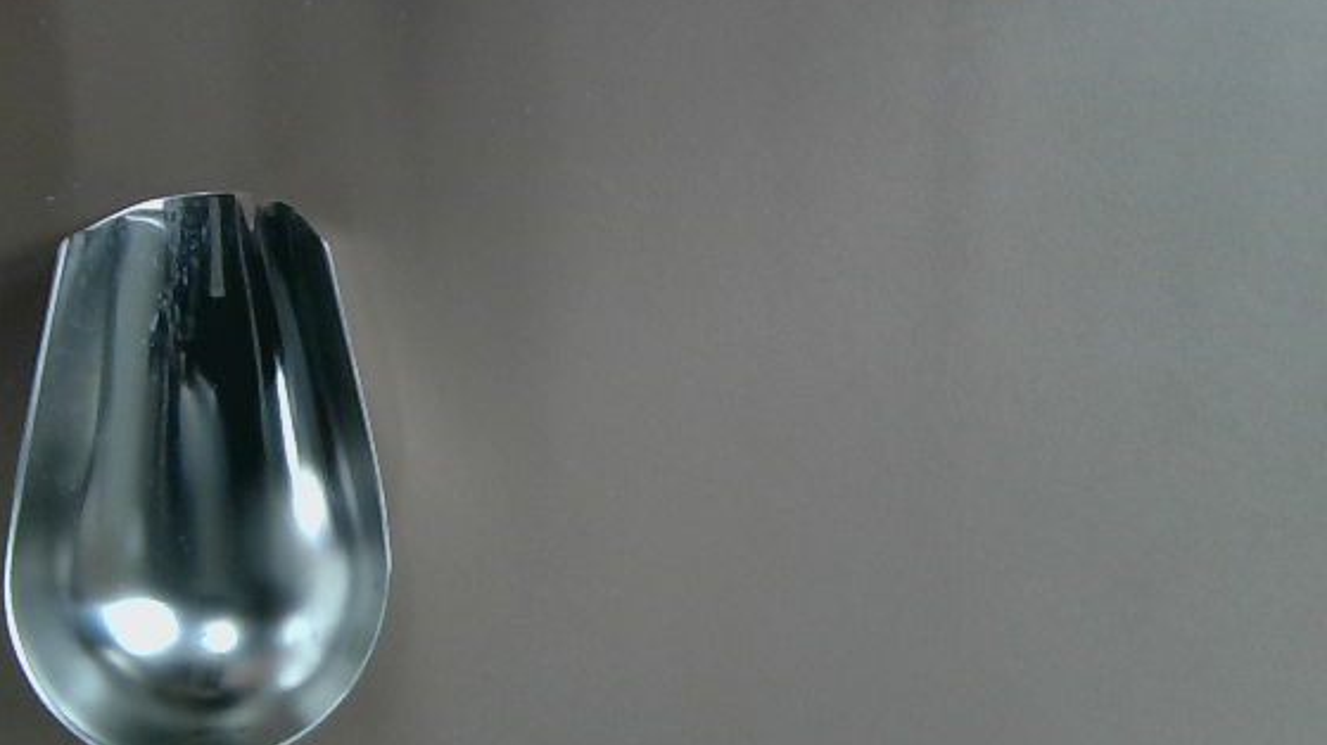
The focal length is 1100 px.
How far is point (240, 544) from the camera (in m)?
0.287
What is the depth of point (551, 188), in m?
0.304
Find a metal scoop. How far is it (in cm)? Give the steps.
Location: (200, 530)
Endpoints: (8, 555), (388, 555)
Apparent size = 388 - 8 = 380 px
Real size ≈ 9.5 cm
Distance from the camera = focal length × real size / apparent size = 1100 × 9.5 / 380 = 27.5 cm
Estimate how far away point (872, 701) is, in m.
0.328
